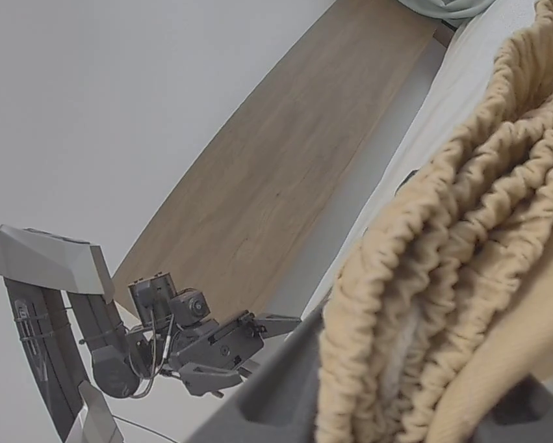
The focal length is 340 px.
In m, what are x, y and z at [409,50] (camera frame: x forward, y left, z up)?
(1.072, -0.477, 0.629)

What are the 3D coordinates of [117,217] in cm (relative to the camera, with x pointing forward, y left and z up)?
(101.9, 47.1, -0.6)

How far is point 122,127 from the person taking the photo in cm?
104.1

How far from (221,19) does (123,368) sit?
1096mm

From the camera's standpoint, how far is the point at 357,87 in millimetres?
1057

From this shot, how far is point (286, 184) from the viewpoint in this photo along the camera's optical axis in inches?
40.30

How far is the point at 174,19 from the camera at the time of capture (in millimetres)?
1071

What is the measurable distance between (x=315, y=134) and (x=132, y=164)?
0.57 meters

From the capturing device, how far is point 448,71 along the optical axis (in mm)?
901

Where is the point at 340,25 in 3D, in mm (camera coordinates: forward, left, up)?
(1070, -201, 700)

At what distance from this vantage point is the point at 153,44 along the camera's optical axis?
106.2cm

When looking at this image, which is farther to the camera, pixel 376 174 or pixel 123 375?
pixel 376 174

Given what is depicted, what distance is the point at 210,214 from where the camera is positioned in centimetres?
101.1

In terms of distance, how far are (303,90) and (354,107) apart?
18.2 centimetres

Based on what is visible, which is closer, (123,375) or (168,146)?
(123,375)

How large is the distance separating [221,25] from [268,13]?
0.18m

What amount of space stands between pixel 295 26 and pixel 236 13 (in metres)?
0.22

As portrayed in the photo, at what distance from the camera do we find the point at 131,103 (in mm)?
1047

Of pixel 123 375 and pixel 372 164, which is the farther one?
pixel 372 164

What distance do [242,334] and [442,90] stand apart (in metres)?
0.85

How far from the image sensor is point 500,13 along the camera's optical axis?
714mm
